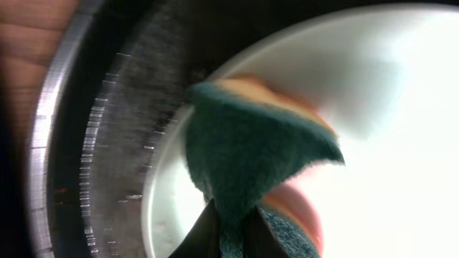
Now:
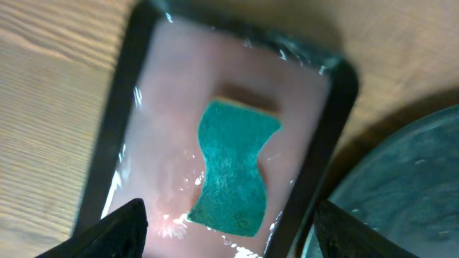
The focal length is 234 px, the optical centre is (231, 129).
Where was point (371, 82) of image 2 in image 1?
out of view
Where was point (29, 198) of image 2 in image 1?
out of view
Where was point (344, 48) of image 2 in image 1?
out of view
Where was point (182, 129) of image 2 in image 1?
out of view
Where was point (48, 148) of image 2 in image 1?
out of view
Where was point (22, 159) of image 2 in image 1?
out of view
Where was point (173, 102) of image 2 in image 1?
out of view
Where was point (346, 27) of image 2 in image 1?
out of view
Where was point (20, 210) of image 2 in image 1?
out of view
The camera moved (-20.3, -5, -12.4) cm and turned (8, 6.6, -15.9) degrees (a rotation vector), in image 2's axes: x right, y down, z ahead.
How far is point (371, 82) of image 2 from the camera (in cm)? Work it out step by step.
Same point in image 1: out of view, so can't triangulate
Depth ≈ 21.7 cm
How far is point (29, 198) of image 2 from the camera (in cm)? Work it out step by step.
Same point in image 1: out of view, so can't triangulate
Depth ≈ 24.3 cm
